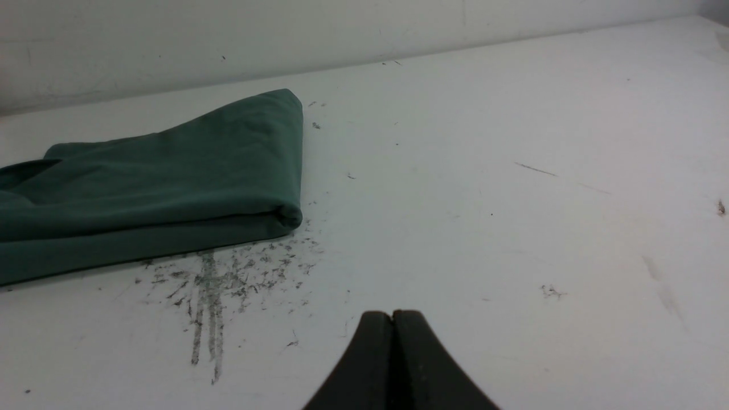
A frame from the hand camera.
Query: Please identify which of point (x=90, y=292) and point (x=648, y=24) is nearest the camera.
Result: Point (x=90, y=292)
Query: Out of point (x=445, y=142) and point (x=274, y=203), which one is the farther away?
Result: Point (x=445, y=142)
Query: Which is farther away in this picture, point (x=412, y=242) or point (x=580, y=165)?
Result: Point (x=580, y=165)
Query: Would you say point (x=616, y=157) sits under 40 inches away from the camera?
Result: Yes
